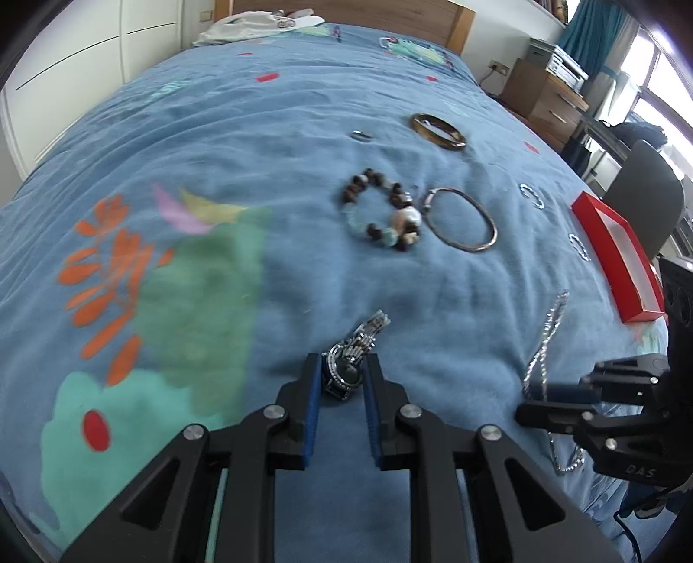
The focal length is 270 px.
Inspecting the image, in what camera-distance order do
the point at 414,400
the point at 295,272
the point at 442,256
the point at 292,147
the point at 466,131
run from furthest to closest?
the point at 466,131 → the point at 292,147 → the point at 442,256 → the point at 295,272 → the point at 414,400

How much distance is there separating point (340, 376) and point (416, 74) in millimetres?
816

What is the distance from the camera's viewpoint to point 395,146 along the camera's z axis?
0.227m

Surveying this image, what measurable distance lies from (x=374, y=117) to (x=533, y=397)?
310 mm

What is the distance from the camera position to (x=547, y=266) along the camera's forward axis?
18.6 cm

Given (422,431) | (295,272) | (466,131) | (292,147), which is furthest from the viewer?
(466,131)

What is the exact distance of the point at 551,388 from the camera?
0.126 m

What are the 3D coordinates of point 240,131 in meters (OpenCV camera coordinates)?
(-0.094, -0.146, 0.199)

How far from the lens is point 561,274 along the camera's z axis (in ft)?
0.608

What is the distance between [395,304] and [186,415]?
0.404 feet

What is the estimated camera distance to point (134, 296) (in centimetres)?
11.8

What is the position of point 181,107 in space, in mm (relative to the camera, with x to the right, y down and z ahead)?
(-195, -222, 219)

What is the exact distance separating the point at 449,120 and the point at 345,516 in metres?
0.458

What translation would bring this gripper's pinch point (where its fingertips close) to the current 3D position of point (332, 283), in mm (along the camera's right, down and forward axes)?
(-5, -39, 13)

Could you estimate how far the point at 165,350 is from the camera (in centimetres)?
11.0

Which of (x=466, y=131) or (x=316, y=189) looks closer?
(x=316, y=189)

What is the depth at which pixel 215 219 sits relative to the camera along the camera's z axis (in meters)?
0.150

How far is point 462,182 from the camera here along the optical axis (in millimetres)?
221

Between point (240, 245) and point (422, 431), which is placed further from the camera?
point (240, 245)

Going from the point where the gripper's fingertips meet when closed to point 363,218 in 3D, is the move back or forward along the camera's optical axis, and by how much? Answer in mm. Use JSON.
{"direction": "forward", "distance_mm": 39}

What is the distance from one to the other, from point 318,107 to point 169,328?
0.888ft

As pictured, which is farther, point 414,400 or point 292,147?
point 292,147

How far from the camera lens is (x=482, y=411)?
0.122m

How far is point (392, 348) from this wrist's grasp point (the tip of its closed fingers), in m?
0.026

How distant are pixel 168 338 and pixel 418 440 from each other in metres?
0.122

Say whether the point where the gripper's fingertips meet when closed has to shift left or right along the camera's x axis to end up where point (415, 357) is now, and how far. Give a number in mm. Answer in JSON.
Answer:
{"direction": "right", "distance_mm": 38}

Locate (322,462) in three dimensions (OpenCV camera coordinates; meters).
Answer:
(-0.009, 0.074, 0.098)
